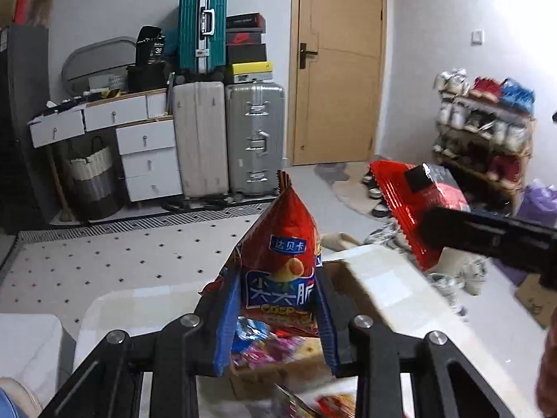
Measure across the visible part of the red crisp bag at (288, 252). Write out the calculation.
Physical span: about 3.7 cm
Edges: (238, 251), (320, 254)
Span in the image = sqrt((320 - 238)^2 + (254 - 251)^2) = 82 px
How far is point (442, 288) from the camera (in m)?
0.97
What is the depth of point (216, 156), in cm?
177.6
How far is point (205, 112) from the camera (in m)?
1.59
